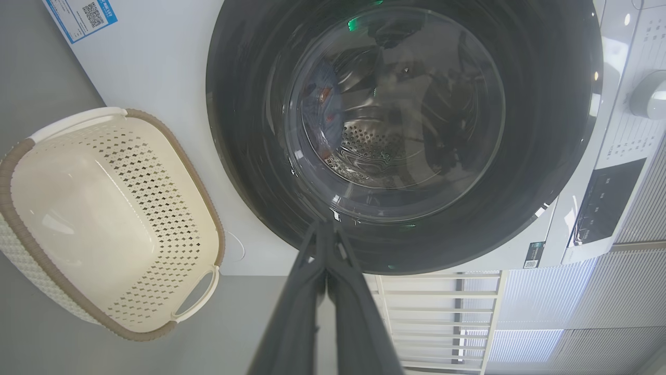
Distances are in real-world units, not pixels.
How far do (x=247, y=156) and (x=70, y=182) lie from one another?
0.279m

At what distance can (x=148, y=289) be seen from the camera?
1.340 feet

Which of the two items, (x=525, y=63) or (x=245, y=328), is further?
(x=245, y=328)

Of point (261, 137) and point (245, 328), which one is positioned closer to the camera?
point (261, 137)

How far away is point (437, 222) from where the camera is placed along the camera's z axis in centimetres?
38.1

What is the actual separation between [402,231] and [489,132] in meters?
0.184

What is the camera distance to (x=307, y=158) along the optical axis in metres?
0.406

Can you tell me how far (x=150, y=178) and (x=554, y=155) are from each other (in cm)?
58.4

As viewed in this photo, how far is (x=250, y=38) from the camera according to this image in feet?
0.934

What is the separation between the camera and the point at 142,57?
0.352 metres

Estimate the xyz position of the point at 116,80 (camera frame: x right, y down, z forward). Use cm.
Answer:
(-33.5, -15.6, 37.9)

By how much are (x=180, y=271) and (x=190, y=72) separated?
32.8 cm

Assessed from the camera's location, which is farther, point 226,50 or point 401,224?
point 401,224

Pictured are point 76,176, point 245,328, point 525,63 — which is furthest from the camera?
point 245,328

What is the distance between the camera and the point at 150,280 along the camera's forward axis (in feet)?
1.394

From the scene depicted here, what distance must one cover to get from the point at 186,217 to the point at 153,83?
231 millimetres

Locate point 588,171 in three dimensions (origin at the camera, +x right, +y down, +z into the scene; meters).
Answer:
(0.339, -0.014, 0.322)

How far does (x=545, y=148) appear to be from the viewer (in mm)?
285

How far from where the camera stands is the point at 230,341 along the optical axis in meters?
0.627

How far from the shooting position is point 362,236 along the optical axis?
409mm

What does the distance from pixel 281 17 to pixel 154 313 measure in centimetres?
43.1

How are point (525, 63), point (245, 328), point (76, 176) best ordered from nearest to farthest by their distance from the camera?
point (525, 63) < point (76, 176) < point (245, 328)

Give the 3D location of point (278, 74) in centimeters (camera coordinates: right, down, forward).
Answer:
(-6.8, -13.3, 31.6)
